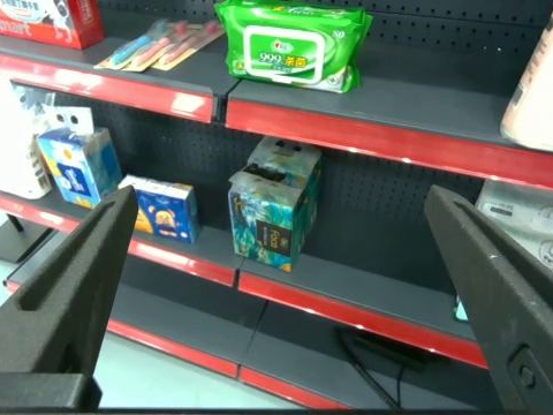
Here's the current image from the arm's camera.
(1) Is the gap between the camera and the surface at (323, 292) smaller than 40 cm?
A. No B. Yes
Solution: A
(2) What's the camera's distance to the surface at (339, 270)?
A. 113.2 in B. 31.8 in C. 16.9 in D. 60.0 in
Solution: B
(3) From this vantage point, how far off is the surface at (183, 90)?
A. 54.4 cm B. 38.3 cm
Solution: A
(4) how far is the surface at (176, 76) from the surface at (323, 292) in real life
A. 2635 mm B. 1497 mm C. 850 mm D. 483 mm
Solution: D
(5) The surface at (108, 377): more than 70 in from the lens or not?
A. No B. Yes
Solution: A
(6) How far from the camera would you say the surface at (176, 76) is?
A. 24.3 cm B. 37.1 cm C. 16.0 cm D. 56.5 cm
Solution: D
